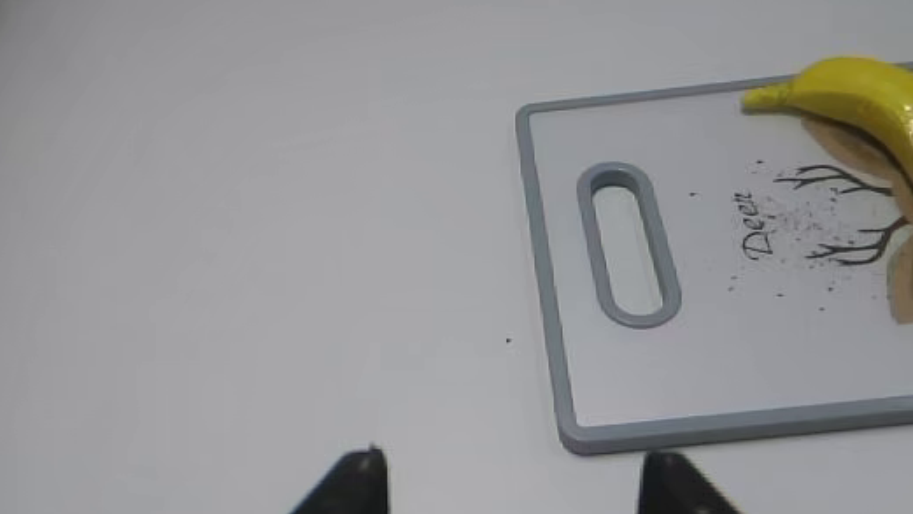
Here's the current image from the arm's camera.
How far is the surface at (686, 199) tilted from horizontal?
Approximately 0°.
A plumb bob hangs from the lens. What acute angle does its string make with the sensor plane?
Approximately 49°.
